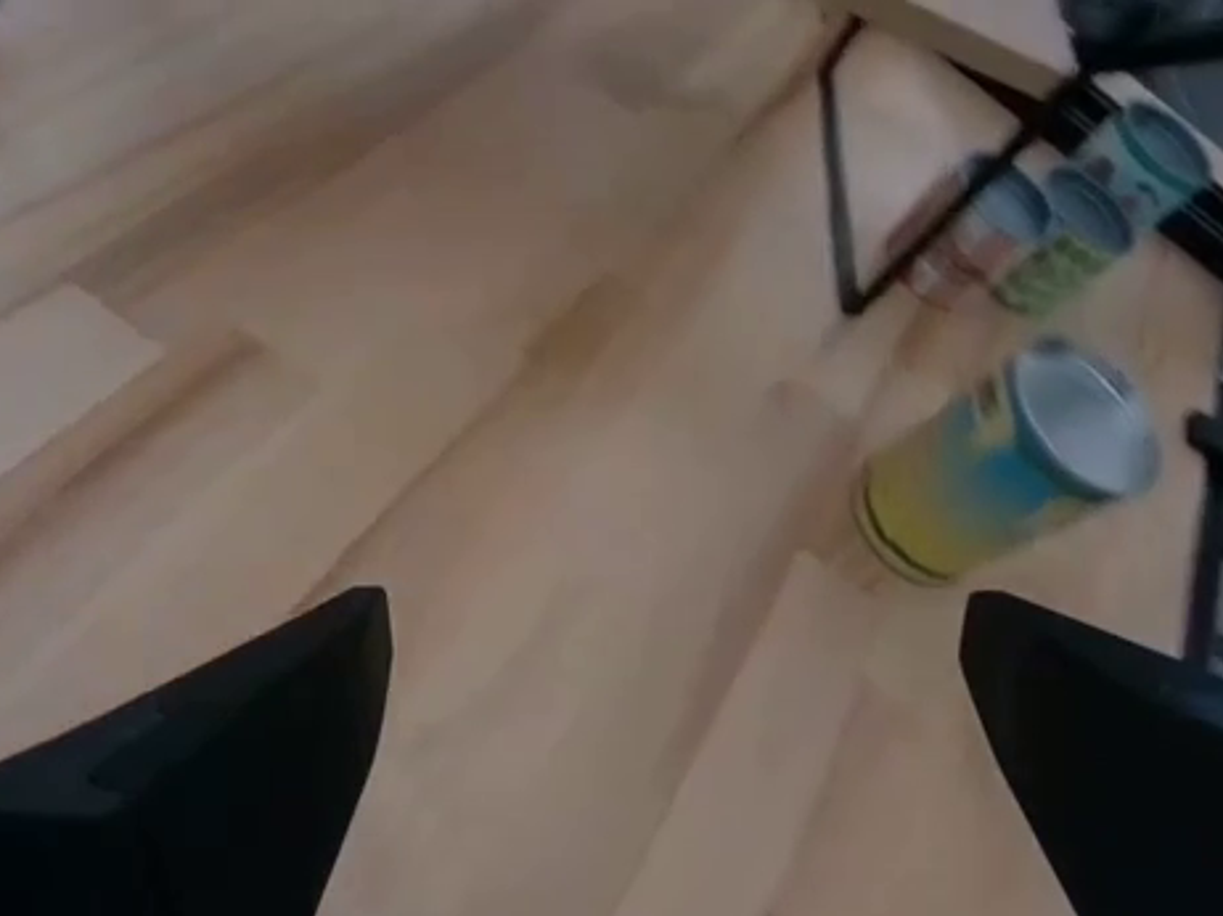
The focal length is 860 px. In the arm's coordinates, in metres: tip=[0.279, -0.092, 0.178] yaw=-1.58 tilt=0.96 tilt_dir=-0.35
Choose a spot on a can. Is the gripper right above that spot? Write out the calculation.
Can: at (1036, 451)
Where the gripper would land: (390, 835)
Offset right in the image ≈ 0.189 m
Offset up in the image ≈ 0.124 m
Image right, in the arm's axes = (cos(yaw), sin(yaw)) = (cos(-1.58), sin(-1.58)) = (-0.009, -1.000)
Image up, in the arm's axes = (-sin(yaw), cos(yaw)) = (1.000, -0.009)
Move = offset right × image right + offset up × image up = 0.189 × (-0.009, -1.000) + 0.124 × (1.000, -0.009) = (0.122, -0.190) m
Target = tip + move = (0.279, -0.092) + (0.122, -0.190) = (0.401, -0.282) m
Distance to move = √(0.122² + (-0.190)²) = 0.226 m
Lined up (within 0.02 m)? 0.226 ≥ 0.02, so no
